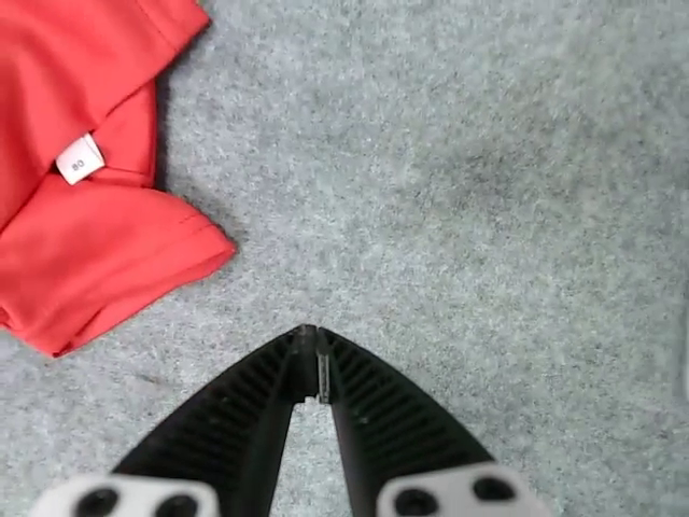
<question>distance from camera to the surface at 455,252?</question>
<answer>It's about 7.9 in away.</answer>
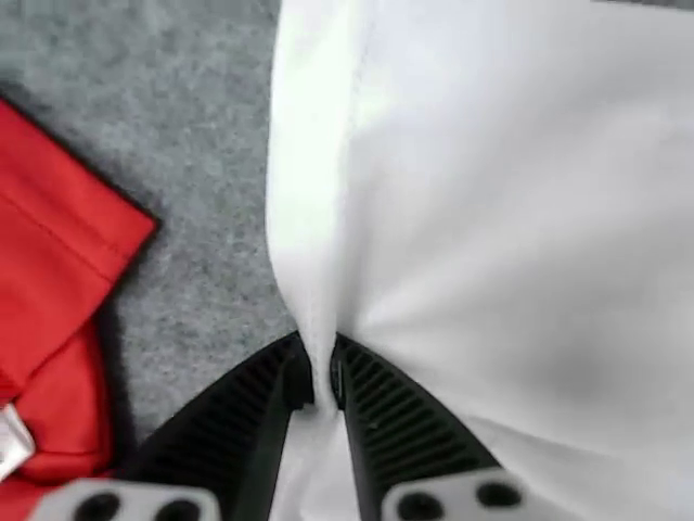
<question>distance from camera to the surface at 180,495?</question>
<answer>It's about 2.9 in away.</answer>
